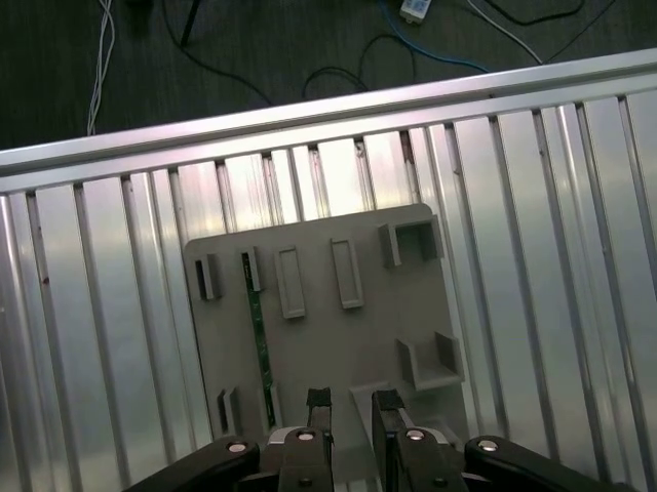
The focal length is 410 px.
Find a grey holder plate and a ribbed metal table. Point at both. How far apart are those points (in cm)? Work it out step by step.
Grey holder plate: at (411, 257), depth ≈ 33.8 cm
Ribbed metal table: at (124, 309), depth ≈ 33.4 cm
Offset in the image plane ≈ 24.0 cm
Depth offset = 33.8 - 33.4 = 0.4 cm
Distance = sqrt(offset in the image plane^2 + depth offset^2) = sqrt(24.0^2 + 0.4^2) = 24.0 cm
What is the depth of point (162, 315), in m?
0.34
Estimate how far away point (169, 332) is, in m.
0.34
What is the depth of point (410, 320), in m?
0.34
